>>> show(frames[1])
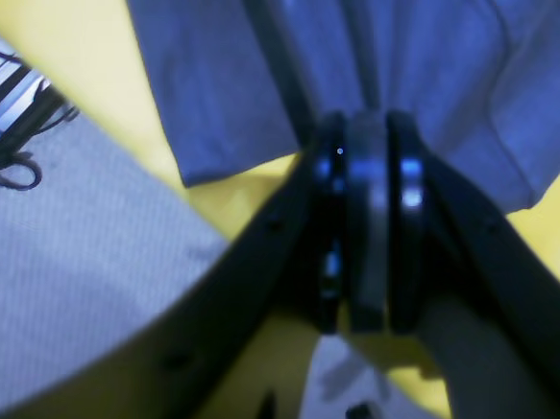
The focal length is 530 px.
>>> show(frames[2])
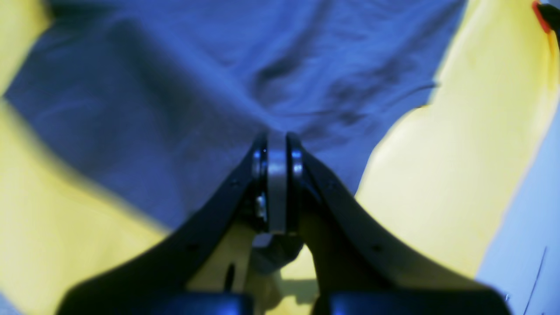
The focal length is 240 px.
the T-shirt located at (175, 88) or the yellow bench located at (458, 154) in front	The T-shirt
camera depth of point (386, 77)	9.5 inches
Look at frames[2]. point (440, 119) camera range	10.6 inches
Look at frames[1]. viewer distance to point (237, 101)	6.4 inches
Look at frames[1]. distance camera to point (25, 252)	37.1 inches
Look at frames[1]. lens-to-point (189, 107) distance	6.5 inches
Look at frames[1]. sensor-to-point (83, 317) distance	38.7 inches
